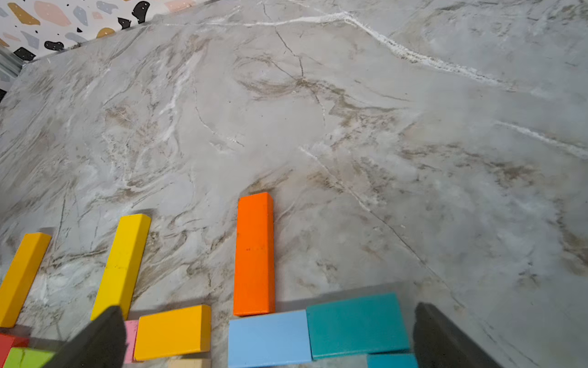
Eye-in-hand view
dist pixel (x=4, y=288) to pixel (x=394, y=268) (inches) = 15.6
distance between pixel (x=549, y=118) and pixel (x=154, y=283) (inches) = 13.6
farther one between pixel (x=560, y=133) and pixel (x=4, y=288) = pixel (x=4, y=288)
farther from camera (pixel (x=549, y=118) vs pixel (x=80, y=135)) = pixel (x=80, y=135)
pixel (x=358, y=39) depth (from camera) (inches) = 12.9
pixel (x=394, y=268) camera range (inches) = 9.1
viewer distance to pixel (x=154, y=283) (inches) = 11.3
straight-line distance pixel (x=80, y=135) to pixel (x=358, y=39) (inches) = 15.9
